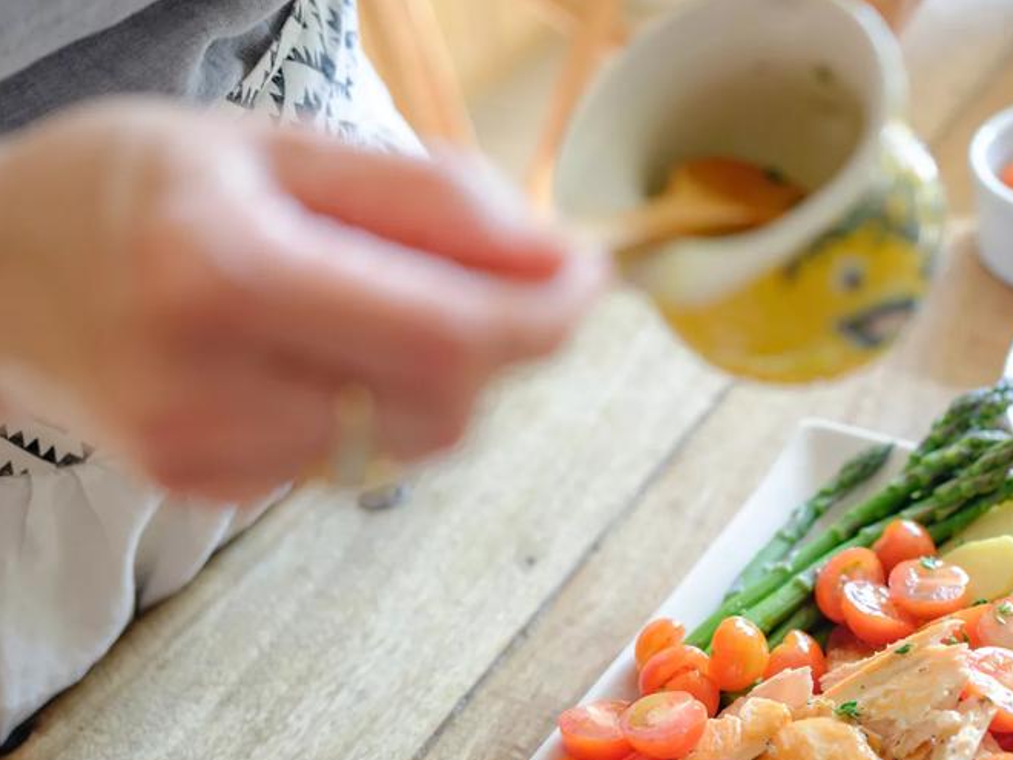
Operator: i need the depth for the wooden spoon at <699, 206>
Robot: roughly 0.725 m
